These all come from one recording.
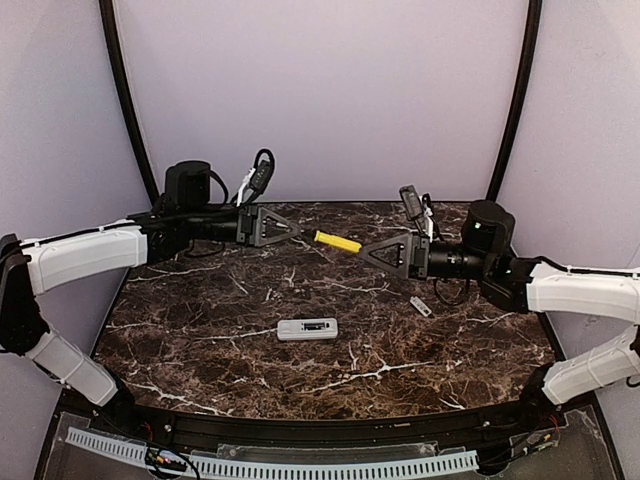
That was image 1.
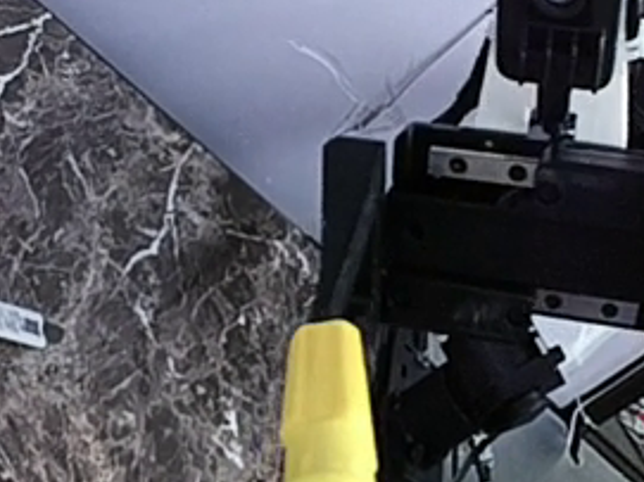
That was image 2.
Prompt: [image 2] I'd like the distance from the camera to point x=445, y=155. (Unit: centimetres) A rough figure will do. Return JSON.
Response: {"answer_cm": 26}

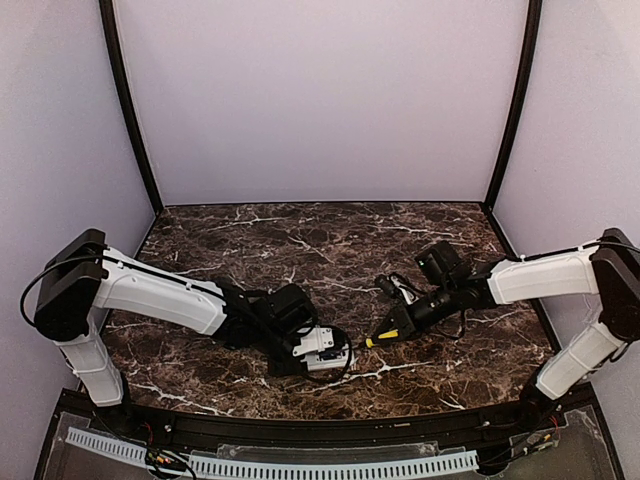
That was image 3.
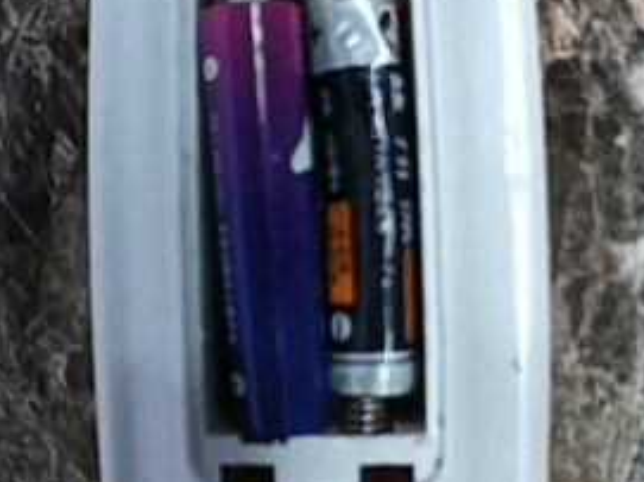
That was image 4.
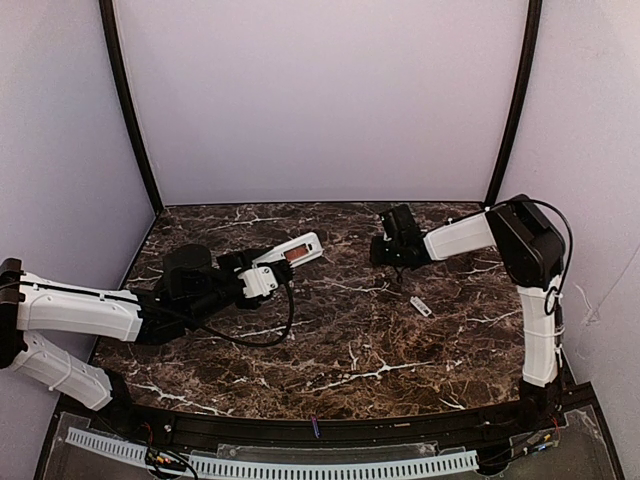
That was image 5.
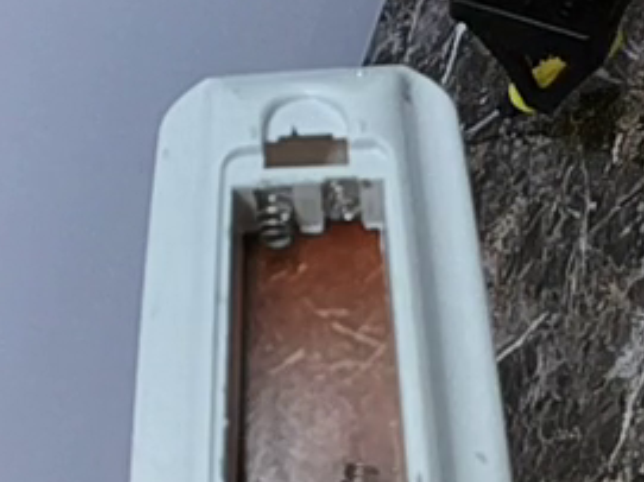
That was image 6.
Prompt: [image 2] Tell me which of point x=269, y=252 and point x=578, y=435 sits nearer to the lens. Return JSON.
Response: {"answer": "point x=269, y=252"}

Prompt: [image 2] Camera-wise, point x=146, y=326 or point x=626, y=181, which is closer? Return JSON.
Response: {"answer": "point x=626, y=181"}

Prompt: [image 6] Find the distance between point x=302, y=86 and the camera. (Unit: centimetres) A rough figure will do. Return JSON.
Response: {"answer_cm": 12}

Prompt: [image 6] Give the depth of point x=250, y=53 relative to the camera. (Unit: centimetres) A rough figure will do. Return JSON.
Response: {"answer_cm": 65}

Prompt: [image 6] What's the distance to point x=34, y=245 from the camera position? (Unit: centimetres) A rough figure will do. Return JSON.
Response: {"answer_cm": 56}

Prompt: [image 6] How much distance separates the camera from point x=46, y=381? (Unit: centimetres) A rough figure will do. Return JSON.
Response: {"answer_cm": 56}

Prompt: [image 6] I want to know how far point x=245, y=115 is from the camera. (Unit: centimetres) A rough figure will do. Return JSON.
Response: {"answer_cm": 12}

